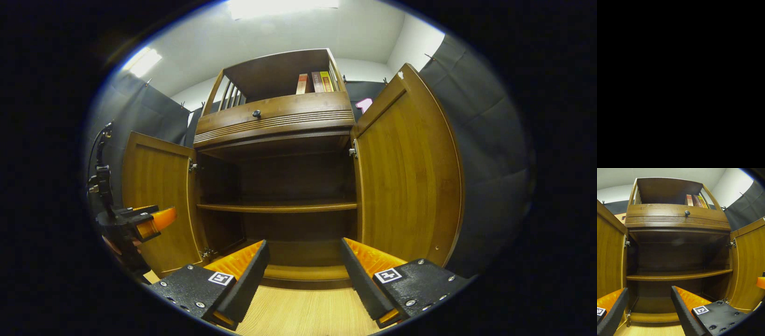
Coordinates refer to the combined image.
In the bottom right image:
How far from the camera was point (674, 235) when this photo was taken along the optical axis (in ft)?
1.490

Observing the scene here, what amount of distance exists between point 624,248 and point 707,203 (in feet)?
2.287

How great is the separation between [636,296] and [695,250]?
60.4 cm

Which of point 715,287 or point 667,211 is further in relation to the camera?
point 715,287

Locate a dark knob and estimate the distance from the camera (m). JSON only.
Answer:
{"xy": [687, 212], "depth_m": 0.379}

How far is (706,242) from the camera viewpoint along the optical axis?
66.2 centimetres

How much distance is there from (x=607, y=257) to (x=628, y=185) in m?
2.085

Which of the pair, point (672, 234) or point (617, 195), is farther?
point (617, 195)

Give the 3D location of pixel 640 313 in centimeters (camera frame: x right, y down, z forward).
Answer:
(-17.3, 38.8, 34.4)

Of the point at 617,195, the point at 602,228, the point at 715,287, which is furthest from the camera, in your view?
the point at 617,195

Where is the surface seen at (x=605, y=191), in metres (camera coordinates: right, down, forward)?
(-1.457, -1.535, 0.985)

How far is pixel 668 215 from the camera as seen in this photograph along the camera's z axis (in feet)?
1.194

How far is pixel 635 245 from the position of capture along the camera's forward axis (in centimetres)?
48.7

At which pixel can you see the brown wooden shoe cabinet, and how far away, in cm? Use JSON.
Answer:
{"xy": [678, 220], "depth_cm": 37.2}

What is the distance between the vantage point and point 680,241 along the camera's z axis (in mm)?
616

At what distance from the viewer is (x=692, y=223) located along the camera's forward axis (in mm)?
388

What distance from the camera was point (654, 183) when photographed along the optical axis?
1.724 ft

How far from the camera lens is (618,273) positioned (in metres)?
0.239

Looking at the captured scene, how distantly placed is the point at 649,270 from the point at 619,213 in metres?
0.806
